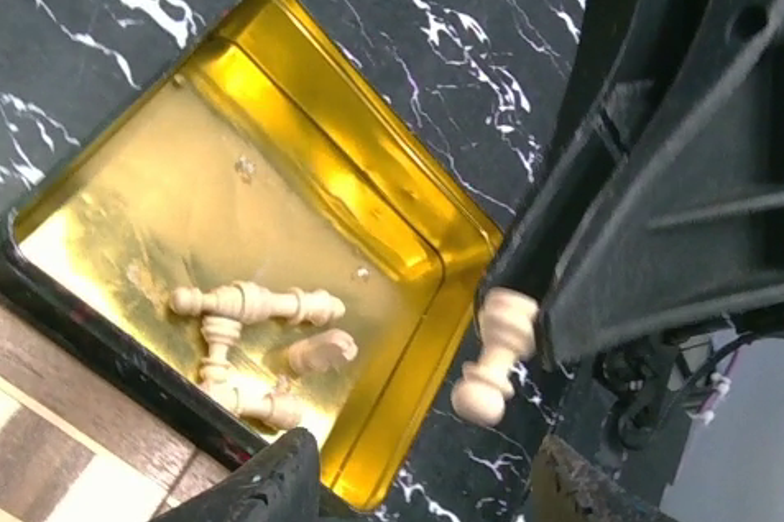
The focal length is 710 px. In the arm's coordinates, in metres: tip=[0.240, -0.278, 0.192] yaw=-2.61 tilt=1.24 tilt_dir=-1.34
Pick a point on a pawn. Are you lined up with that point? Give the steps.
Pawn: at (484, 388)
Going straight down, the gripper lands at: (155, 486)
Gap right in the image ≈ 0.009 m
Gap up in the image ≈ 0.012 m
Image right, in the arm's axes = (cos(yaw), sin(yaw)) = (cos(-2.61), sin(-2.61)) = (-0.862, -0.507)
Image up, in the arm's axes = (-sin(yaw), cos(yaw)) = (0.507, -0.862)
Move = gap right * image right + gap up * image up = 0.009 * (-0.862, -0.507) + 0.012 * (0.507, -0.862) = (-0.002, -0.015) m
New position = tip + move = (0.240, -0.278) + (-0.002, -0.015) = (0.238, -0.293) m
Distance to move = sqrt((-0.002)^2 + (-0.015)^2) = 0.015 m
Lined up (within 0.02 m)? 0.015 < 0.02, so yes
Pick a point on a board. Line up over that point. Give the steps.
Board: at (61, 468)
Going straight down, the gripper lands at: (155, 486)
Gap right in the image ≈ -0.032 m
Gap up in the image ≈ 0.004 m
Image right, in the arm's axes = (cos(yaw), sin(yaw)) = (cos(-2.61), sin(-2.61)) = (-0.862, -0.507)
Image up, in the arm's axes = (-sin(yaw), cos(yaw)) = (0.507, -0.862)
Move = gap right * image right + gap up * image up = -0.032 * (-0.862, -0.507) + 0.004 * (0.507, -0.862) = (0.030, 0.013) m
New position = tip + move = (0.240, -0.278) + (0.030, 0.013) = (0.270, -0.265) m
Distance to move = sqrt(0.030^2 + 0.013^2) = 0.033 m
Already lined up (within 0.02 m)? 0.033 >= 0.02, so no
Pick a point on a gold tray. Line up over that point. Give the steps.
Gold tray: at (260, 181)
Going straight down, the gripper lands at: (155, 486)
Gap right in the image ≈ 0.041 m
Gap up in the image ≈ 0.145 m
Image right, in the arm's axes = (cos(yaw), sin(yaw)) = (cos(-2.61), sin(-2.61)) = (-0.862, -0.507)
Image up, in the arm's axes = (-sin(yaw), cos(yaw)) = (0.507, -0.862)
Move = gap right * image right + gap up * image up = 0.041 * (-0.862, -0.507) + 0.145 * (0.507, -0.862) = (0.038, -0.146) m
New position = tip + move = (0.240, -0.278) + (0.038, -0.146) = (0.278, -0.424) m
Distance to move = sqrt(0.038^2 + (-0.146)^2) = 0.151 m
Already lined up (within 0.02 m)? 0.151 >= 0.02, so no
